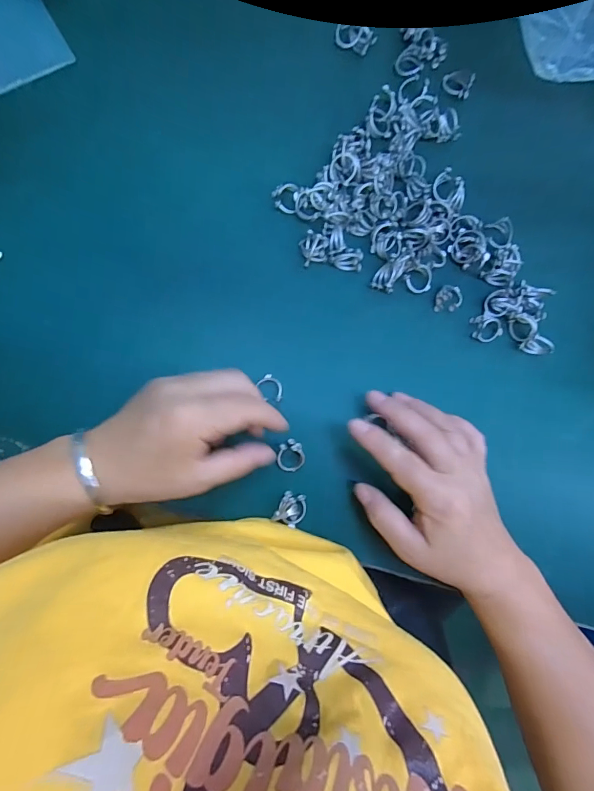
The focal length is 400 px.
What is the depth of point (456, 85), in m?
0.322
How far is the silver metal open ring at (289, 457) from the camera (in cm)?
30.4
